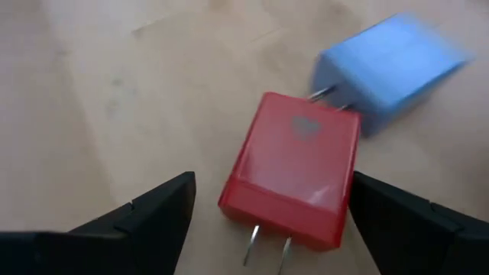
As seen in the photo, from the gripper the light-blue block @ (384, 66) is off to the right.
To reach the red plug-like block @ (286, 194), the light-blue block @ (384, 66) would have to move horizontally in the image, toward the left.
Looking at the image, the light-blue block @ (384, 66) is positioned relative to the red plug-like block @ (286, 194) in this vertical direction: up.
